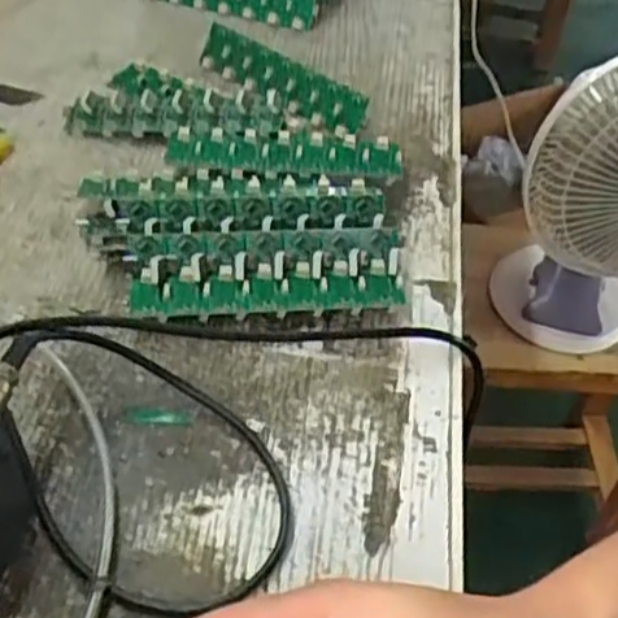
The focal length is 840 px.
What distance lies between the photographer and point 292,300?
42.4 centimetres

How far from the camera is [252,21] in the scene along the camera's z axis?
2.071ft

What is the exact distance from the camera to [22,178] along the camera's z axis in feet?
1.642

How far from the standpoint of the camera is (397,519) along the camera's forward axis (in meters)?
0.358

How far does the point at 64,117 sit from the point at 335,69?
18.7 cm

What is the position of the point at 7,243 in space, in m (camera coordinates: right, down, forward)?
(-0.164, -0.035, 0.463)

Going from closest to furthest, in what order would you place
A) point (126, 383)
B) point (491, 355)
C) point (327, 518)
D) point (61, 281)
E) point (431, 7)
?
point (327, 518) < point (126, 383) < point (61, 281) < point (431, 7) < point (491, 355)

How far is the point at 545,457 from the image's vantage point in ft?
3.608

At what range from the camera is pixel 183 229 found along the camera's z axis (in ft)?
1.431

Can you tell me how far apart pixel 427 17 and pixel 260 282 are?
1.080 ft

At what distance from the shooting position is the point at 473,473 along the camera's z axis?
1.083m

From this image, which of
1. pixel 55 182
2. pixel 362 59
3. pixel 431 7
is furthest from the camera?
pixel 431 7

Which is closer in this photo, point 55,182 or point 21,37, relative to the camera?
point 55,182

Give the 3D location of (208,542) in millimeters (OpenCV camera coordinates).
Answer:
(-42, 97, 346)

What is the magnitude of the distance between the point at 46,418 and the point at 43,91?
0.272 metres

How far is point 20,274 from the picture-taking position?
1.460ft

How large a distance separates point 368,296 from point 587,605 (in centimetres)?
19.5

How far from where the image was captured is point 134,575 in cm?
33.5

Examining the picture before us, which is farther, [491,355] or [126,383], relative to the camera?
[491,355]

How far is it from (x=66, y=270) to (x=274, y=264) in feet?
0.365

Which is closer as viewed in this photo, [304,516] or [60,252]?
[304,516]

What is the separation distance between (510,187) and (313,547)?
970mm

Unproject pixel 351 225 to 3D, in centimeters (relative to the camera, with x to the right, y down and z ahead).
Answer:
(2.3, -4.5, 45.6)
